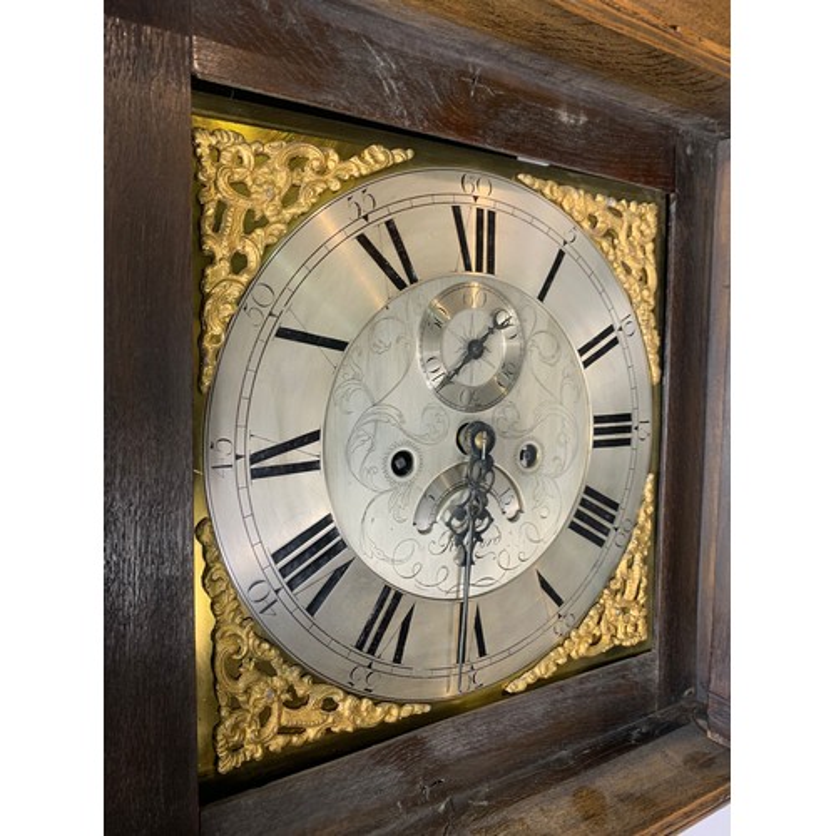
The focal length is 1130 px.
<question>what length is the steel minute hand located at column 472, row 522
Answer in centimeters. A rough figure will do.</question>
<answer>14</answer>
<question>Let's figure out how wide the steel minute hand located at column 472, row 522 is. Answer in centimeters. A rough figure will do.</question>
<answer>2</answer>
<question>Depth of the clock dial located at column 427, row 435 from the viewer, in centimeters? A rough figure will do.</question>
<answer>58</answer>
